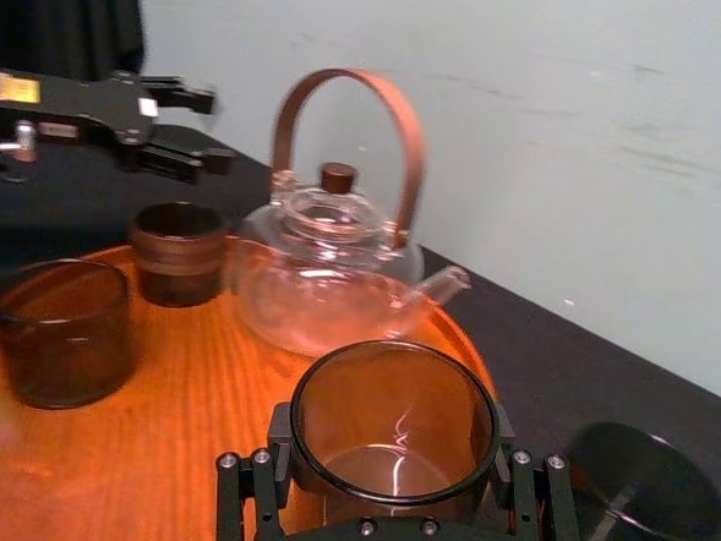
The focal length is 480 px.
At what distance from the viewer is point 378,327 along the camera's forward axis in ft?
1.08

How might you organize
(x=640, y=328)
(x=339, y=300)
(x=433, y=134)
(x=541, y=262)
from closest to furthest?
1. (x=339, y=300)
2. (x=640, y=328)
3. (x=541, y=262)
4. (x=433, y=134)

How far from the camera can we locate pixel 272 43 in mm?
671

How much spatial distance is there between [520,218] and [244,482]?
39.5cm

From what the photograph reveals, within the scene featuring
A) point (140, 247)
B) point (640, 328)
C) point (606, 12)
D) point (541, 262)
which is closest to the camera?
point (140, 247)

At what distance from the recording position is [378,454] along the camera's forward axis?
199mm

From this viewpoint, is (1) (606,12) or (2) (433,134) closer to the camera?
(1) (606,12)

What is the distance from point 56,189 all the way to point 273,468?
0.52 m

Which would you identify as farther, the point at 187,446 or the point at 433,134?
the point at 433,134

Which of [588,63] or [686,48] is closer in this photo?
[686,48]

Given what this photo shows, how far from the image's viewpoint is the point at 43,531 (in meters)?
0.21

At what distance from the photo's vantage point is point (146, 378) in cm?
30.2

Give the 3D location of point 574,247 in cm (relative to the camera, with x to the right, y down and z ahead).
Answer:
(20.0, -2.1, 44.4)

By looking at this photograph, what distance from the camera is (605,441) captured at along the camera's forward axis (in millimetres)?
250

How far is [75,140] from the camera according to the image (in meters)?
0.34

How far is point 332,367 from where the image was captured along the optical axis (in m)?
0.19

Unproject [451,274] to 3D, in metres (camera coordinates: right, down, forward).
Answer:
(0.057, 0.003, 0.304)

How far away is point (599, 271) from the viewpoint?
0.43 m

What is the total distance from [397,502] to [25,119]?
0.33 meters

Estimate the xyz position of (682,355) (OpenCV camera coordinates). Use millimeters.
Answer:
(275, 73, 401)

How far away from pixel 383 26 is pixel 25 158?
1.266 ft

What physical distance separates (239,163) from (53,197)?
26.4 cm

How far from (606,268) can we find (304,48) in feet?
1.51
